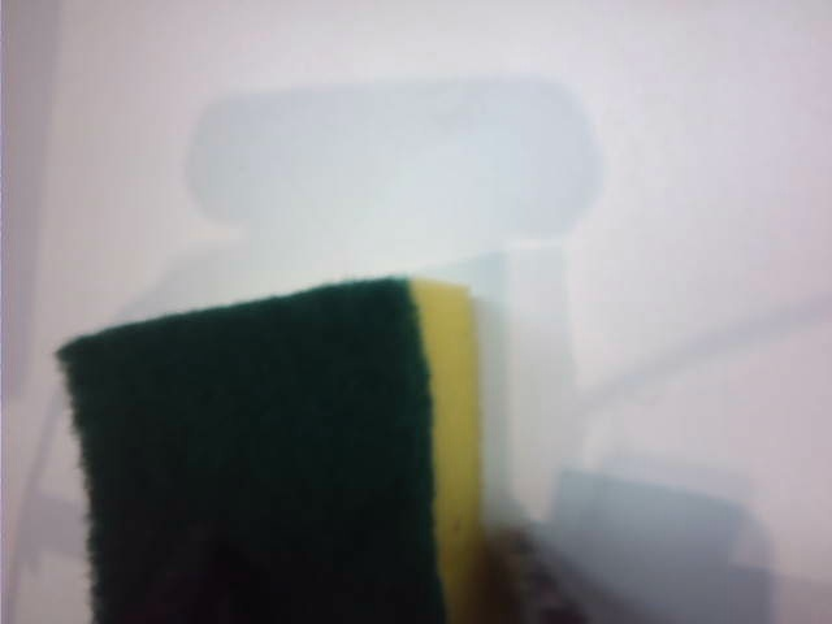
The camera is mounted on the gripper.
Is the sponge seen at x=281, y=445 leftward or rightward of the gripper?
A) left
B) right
A) left
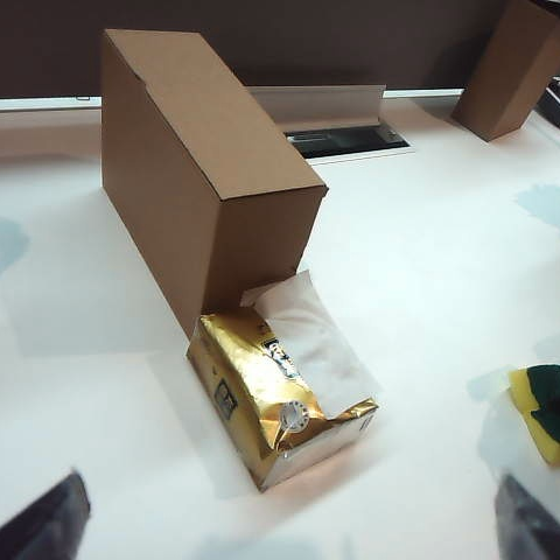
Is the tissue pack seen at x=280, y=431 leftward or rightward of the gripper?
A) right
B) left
B) left
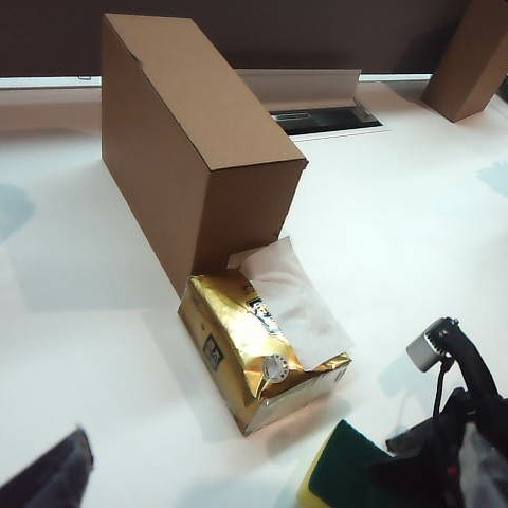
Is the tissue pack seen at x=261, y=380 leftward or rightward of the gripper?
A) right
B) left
B) left
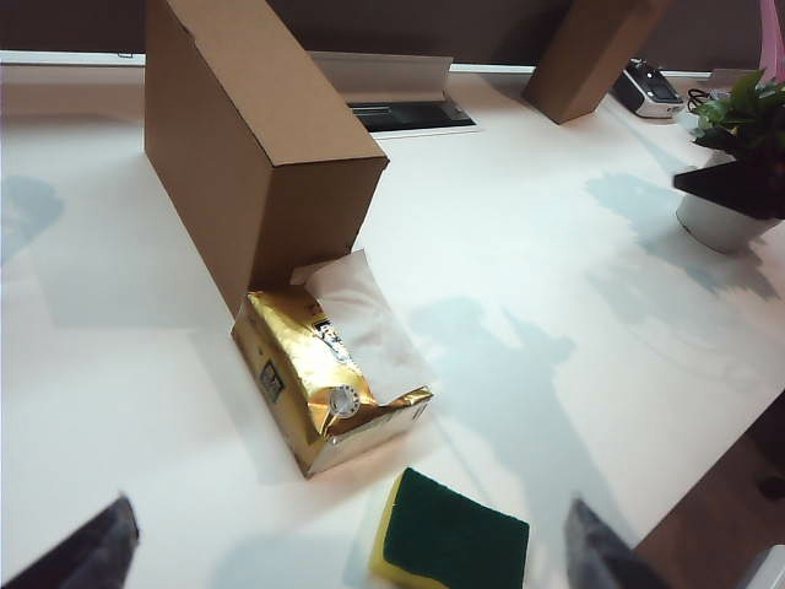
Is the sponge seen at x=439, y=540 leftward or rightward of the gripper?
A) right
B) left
A) right
